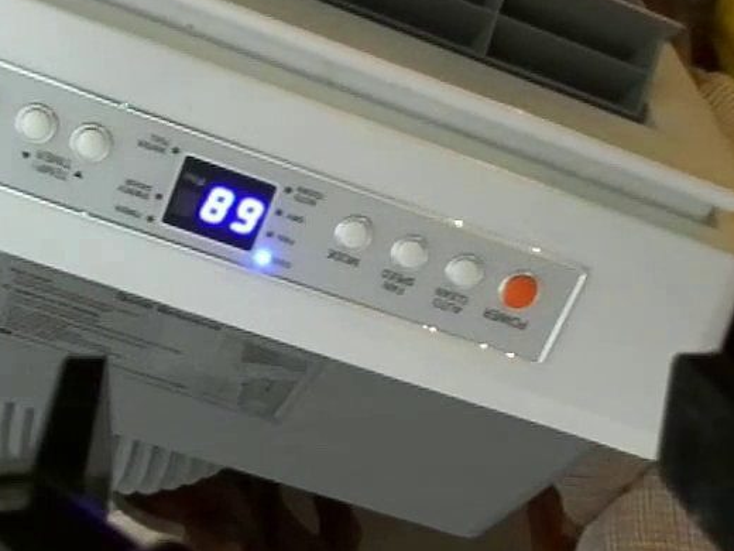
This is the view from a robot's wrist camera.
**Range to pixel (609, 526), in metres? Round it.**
0.87 m

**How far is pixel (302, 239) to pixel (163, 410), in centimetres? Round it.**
14 cm

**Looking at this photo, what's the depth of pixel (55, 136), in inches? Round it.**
16 in

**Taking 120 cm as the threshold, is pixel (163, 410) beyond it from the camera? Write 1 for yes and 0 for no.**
0

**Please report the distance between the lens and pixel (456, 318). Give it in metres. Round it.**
0.46 m

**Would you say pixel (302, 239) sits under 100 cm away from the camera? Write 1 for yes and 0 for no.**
1

